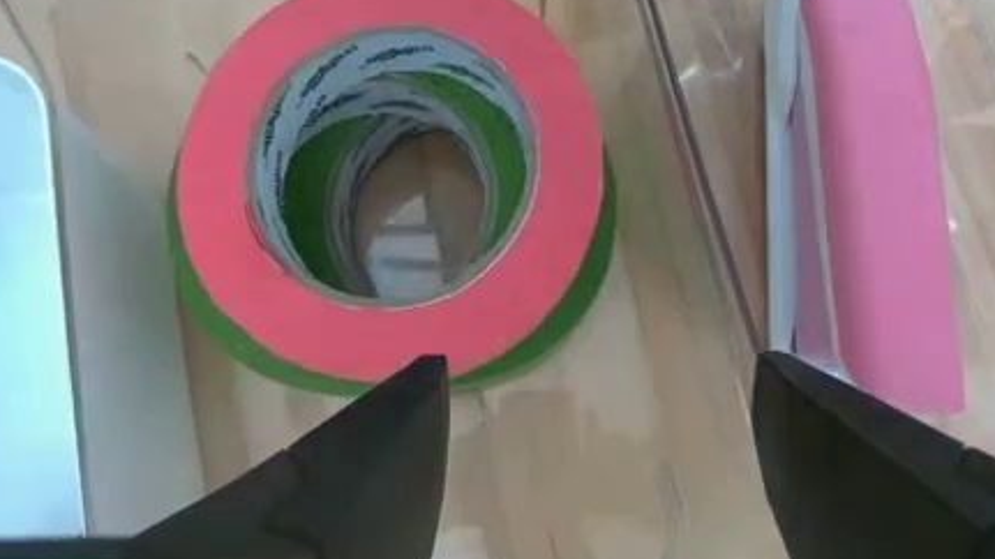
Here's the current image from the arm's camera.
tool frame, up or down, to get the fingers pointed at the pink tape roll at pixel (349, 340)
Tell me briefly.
Go down.
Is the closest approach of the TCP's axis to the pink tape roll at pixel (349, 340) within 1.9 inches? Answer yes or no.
no
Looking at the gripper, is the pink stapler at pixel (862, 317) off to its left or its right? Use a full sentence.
With respect to the fingers, the pink stapler at pixel (862, 317) is located on the right.
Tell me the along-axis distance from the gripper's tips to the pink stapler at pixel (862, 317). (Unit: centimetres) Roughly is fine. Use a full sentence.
Along the tool axis, the pink stapler at pixel (862, 317) sits beyond the tool tip by 10 centimetres.
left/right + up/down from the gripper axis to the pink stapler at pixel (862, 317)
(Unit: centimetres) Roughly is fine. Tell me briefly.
Move 8 centimetres to the right and 3 centimetres down.
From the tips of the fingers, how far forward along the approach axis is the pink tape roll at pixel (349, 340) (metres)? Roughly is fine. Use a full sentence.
The approach depth from the fingertips to the pink tape roll at pixel (349, 340) is about 0.08 metres.
